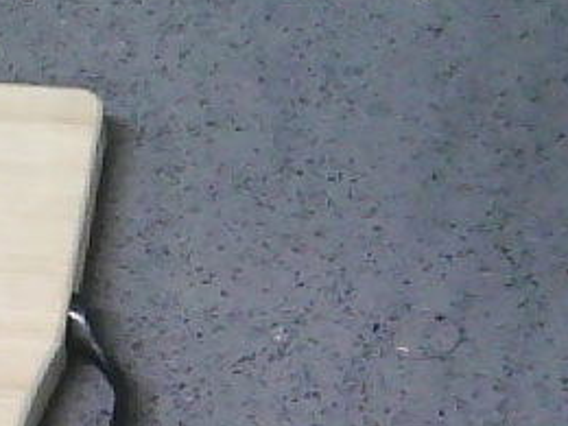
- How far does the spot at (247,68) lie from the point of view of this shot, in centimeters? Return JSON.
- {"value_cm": 39.9}
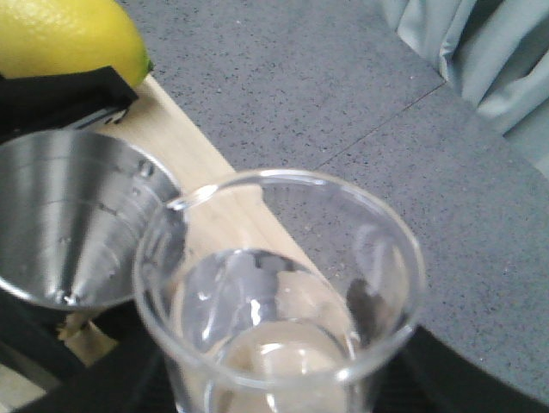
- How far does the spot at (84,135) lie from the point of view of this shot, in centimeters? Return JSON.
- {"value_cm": 10.4}
